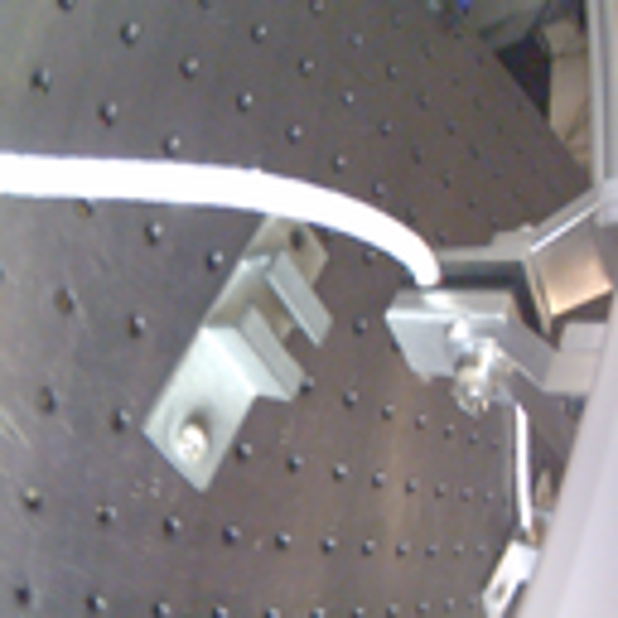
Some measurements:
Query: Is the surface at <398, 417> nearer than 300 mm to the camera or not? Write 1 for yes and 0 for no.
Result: 1
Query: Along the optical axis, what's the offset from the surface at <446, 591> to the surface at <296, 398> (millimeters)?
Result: Around -62 mm
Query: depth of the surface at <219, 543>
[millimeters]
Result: Around 184 mm
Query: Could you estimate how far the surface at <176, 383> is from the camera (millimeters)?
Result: Around 172 mm
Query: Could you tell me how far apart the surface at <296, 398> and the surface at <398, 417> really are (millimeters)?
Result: Around 62 mm
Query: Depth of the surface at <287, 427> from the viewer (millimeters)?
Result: Around 203 mm
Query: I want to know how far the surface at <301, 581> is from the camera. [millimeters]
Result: Around 207 mm
